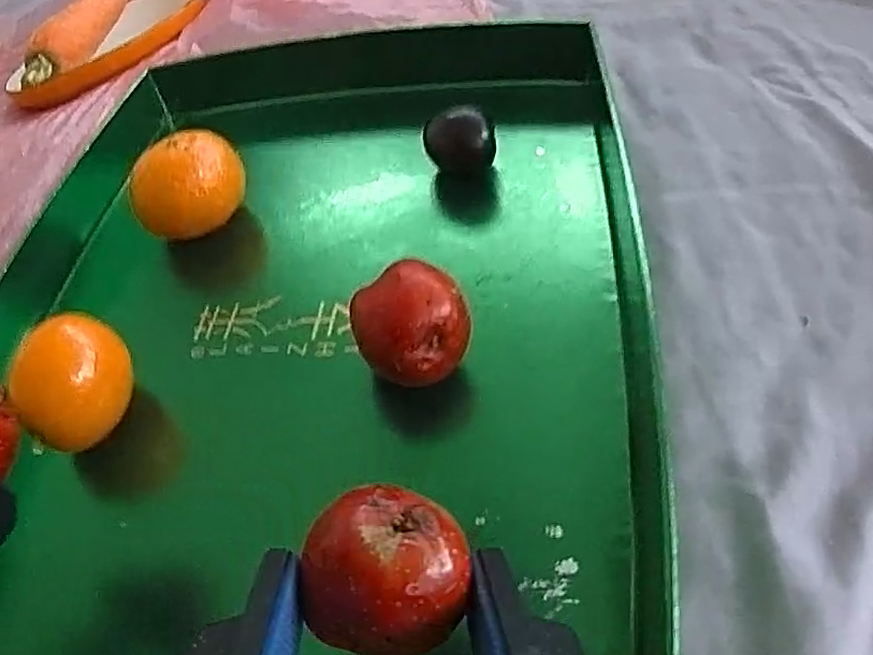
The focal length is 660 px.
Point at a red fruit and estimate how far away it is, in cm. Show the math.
Pixel: (387, 565)
Edges: (361, 654), (410, 491)
Size in pixels = √((410 − 361)² + (654 − 491)²) = 170 px
Actual size ≈ 3.0 cm
Distance from the camera = focal length × actual size ÷ size in pixels = 660 × 3.0 ÷ 170 = 11.6 cm
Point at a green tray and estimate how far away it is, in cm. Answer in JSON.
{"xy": [261, 415], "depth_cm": 19.2}
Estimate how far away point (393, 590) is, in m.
0.105
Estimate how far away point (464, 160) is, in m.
0.226
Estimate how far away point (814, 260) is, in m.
0.183
